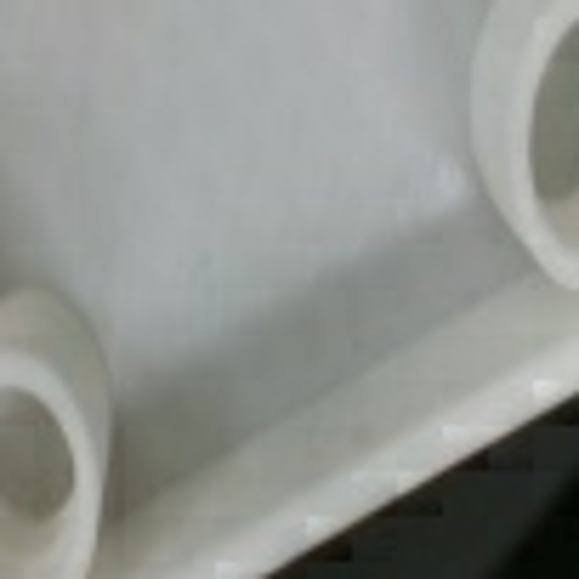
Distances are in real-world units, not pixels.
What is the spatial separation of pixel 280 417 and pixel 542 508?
0.218 feet

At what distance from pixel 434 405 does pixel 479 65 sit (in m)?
0.044

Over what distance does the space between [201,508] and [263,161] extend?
0.046 metres

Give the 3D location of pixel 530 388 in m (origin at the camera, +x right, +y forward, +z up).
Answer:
(0.051, 0.196, -0.012)

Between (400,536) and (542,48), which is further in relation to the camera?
(400,536)

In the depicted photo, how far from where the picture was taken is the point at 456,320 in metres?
0.213

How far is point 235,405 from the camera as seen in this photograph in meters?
0.208

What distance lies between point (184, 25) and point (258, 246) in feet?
0.107

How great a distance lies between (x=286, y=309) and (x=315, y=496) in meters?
0.026

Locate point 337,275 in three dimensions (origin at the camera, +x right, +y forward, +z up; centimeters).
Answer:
(1.1, 20.8, 0.2)

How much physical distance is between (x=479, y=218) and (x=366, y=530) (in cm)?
5.0

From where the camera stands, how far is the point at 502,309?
8.27 inches

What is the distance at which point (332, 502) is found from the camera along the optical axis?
19.8cm

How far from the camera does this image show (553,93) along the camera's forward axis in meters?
0.211

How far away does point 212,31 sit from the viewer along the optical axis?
195 mm

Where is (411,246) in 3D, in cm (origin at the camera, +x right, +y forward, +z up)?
(2.8, 20.9, 0.5)

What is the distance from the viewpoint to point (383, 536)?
22.0 cm

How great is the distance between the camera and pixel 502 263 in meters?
0.214

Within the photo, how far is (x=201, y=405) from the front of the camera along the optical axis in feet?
0.681

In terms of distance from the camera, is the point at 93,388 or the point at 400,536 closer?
the point at 93,388
